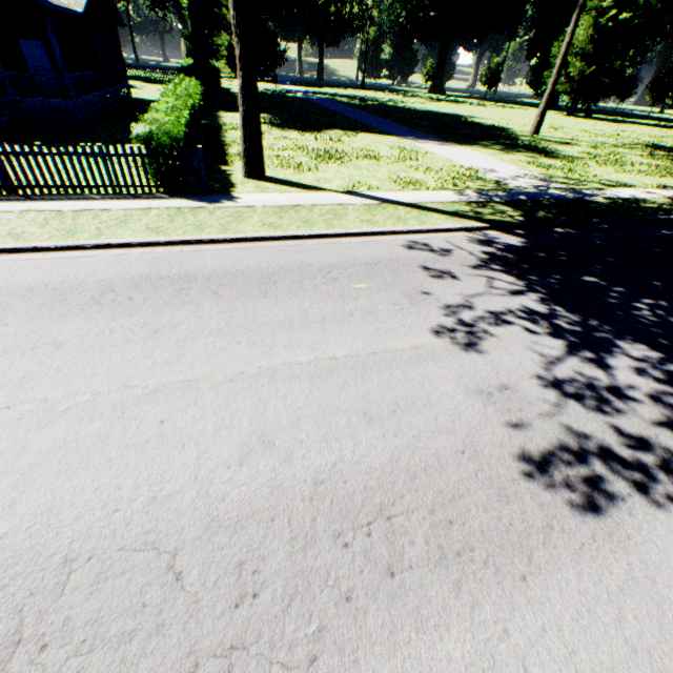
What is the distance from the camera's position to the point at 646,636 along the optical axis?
275 cm

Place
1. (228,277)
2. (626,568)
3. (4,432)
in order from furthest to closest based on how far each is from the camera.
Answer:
(228,277)
(4,432)
(626,568)

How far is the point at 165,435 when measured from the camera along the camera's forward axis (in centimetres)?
382

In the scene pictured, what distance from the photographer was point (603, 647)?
266 cm

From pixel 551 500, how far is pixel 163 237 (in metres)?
8.41

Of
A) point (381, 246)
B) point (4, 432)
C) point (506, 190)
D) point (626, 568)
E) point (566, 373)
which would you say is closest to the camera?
point (626, 568)

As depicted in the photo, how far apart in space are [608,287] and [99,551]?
9768 mm

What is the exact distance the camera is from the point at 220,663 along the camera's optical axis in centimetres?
243

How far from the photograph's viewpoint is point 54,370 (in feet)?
14.6

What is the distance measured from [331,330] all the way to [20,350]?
174 inches

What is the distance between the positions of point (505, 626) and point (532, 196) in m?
13.9

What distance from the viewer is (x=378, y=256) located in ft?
26.0

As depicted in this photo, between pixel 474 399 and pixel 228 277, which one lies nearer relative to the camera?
pixel 474 399

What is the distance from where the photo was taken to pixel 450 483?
3.63 meters

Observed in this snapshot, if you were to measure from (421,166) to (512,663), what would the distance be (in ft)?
55.4

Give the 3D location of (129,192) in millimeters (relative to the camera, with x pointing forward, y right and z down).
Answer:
(9789, -6011, -4176)

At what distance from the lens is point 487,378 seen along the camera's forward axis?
4.96 metres

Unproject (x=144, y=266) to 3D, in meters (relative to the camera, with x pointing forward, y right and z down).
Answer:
(6.77, -3.86, -1.41)

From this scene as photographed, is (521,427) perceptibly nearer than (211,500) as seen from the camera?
No

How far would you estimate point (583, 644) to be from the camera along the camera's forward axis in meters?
2.67

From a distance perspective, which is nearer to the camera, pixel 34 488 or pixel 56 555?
pixel 56 555

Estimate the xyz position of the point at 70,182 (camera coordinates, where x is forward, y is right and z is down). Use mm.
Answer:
(9250, -7299, -4235)

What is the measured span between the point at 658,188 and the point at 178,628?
22069 millimetres
